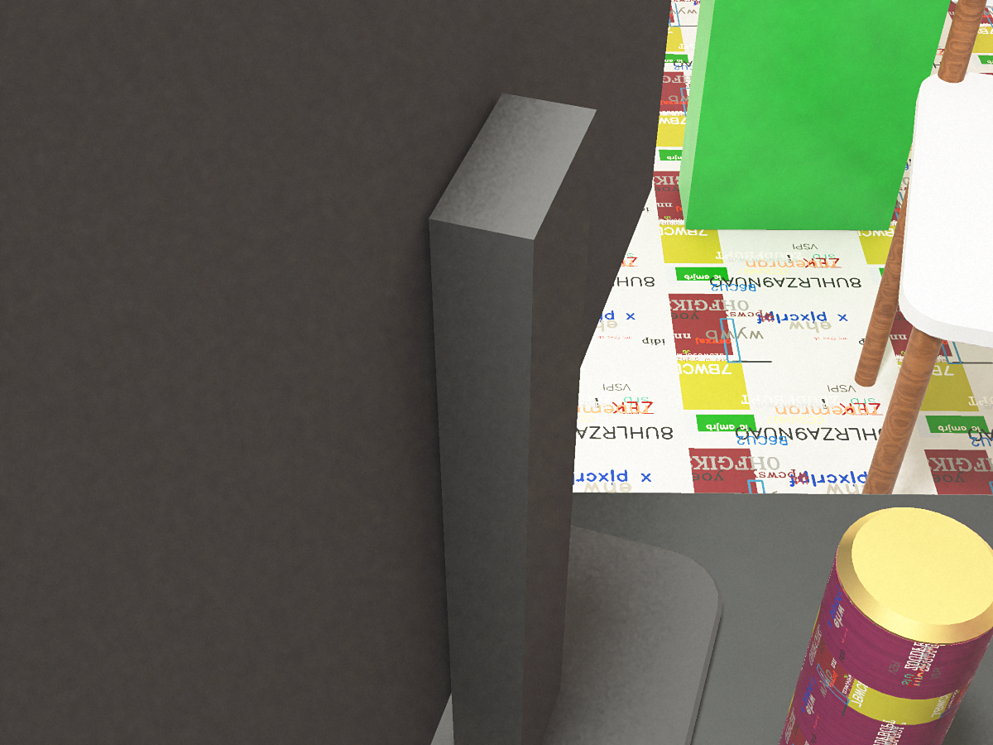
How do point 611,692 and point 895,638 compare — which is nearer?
point 895,638

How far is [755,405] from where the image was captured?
1665mm

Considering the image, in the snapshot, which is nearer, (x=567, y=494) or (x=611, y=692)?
(x=567, y=494)

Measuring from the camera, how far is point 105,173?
0.531ft

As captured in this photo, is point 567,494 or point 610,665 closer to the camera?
point 567,494

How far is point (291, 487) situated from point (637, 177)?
375mm

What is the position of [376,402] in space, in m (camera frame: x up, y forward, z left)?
(-0.007, 0.289, 0.027)

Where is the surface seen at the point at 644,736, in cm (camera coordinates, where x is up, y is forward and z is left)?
(-14.1, 49.7, -5.7)

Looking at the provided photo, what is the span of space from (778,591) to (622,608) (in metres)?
0.072

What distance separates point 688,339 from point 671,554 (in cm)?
121.5

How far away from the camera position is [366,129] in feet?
0.807

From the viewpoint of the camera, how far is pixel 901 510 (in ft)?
1.371

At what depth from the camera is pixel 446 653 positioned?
41.8 centimetres

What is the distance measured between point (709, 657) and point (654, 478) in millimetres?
1057

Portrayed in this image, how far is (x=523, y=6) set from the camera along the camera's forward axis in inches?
13.21

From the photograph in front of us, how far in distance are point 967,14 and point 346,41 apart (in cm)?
123.6

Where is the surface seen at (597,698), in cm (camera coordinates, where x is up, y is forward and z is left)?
(-13.0, 50.9, -4.0)

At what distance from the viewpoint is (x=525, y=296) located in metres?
0.298

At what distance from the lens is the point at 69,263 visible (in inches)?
6.24

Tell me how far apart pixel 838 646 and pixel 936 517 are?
0.172 ft

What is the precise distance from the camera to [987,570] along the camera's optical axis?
15.77 inches
